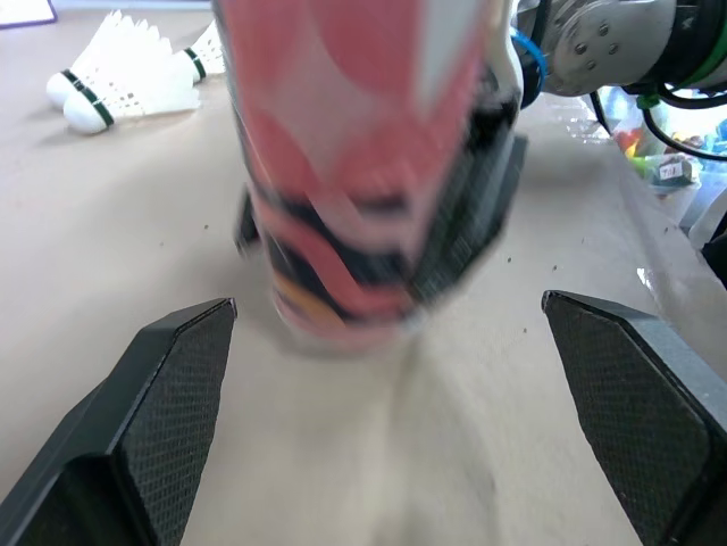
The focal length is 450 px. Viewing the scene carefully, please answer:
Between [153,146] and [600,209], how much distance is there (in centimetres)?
26.3

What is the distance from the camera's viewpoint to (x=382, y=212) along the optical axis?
0.309 ft

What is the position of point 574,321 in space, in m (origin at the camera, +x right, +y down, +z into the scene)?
(0.044, 0.010, 0.092)

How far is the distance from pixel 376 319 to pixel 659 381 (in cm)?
6.8

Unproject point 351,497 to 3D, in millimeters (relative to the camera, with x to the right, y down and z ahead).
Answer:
(-3, 60, 118)

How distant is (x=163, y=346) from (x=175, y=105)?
0.285 m

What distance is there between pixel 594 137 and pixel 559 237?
12.9cm

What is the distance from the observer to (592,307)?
8.5 centimetres

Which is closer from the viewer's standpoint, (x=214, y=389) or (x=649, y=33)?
(x=214, y=389)

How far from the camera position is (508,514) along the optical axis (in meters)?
0.116

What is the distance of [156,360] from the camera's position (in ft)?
0.223

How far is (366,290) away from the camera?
110 mm

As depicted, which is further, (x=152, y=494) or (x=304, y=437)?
(x=304, y=437)

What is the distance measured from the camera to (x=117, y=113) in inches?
11.17

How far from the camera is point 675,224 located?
0.213m

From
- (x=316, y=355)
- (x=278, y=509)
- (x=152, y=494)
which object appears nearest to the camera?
(x=152, y=494)

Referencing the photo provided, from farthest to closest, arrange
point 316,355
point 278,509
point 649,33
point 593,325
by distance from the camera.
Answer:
point 649,33 → point 316,355 → point 278,509 → point 593,325

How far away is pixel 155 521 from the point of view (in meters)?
0.063

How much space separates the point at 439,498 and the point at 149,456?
0.083 metres

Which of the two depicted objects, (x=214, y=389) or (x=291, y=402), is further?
(x=291, y=402)

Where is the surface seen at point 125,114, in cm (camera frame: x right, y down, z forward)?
(-15.5, -10.3, 28.8)

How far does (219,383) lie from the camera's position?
3.66 inches

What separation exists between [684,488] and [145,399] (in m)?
0.076
